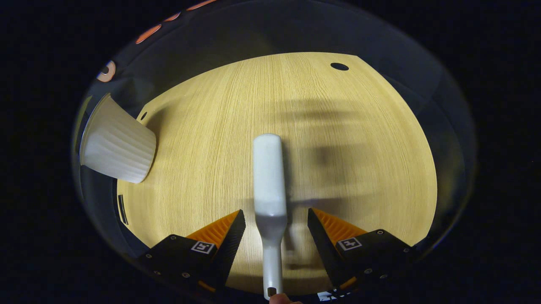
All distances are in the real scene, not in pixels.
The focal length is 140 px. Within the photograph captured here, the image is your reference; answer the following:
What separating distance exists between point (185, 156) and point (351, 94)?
40.4 centimetres

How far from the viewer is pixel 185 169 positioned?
0.234 metres

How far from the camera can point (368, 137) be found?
0.201 meters

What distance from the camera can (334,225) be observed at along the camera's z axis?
0.340 feet

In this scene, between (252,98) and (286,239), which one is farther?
(252,98)

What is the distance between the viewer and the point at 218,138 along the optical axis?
24.9cm

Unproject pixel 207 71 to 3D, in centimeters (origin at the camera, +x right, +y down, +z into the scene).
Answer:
(-26.7, -39.7, 41.7)

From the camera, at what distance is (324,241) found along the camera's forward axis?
8.8 centimetres

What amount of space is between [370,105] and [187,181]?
0.434m

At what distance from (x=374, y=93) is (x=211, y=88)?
18.17 inches

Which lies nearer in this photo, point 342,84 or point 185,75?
point 342,84

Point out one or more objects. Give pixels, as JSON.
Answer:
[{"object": "white bin", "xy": [116, 145]}, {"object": "broom", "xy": [269, 190]}]

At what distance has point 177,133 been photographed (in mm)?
281

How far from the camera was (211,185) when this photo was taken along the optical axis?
0.215 meters

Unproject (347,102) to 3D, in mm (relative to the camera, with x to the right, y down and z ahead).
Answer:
(164, -128, 237)

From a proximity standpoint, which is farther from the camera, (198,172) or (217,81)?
(217,81)

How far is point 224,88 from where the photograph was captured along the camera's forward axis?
31.8 cm

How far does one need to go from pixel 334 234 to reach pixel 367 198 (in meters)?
0.122
